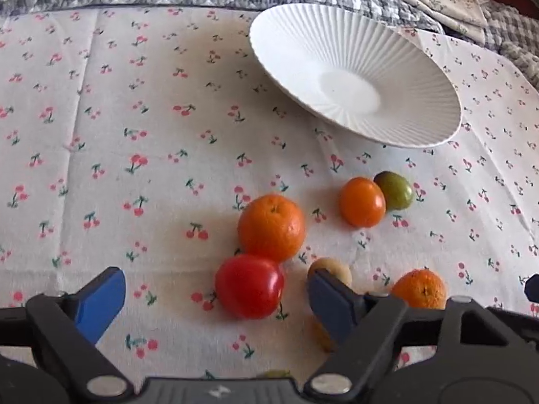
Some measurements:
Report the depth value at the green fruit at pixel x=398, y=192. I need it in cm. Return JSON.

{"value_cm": 26}

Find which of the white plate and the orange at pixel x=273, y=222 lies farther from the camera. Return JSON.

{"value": "white plate"}

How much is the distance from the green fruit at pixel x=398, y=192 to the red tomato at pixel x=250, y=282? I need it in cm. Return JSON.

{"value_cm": 14}

